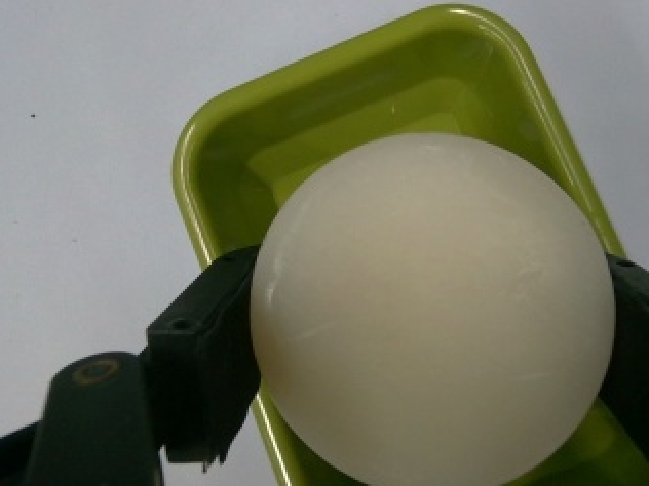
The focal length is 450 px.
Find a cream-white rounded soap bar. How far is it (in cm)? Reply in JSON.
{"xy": [434, 300], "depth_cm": 7.2}
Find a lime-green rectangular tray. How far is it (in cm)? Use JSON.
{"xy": [438, 72], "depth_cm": 11.7}
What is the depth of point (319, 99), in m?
0.11
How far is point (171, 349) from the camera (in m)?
0.07
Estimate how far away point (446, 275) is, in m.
0.07
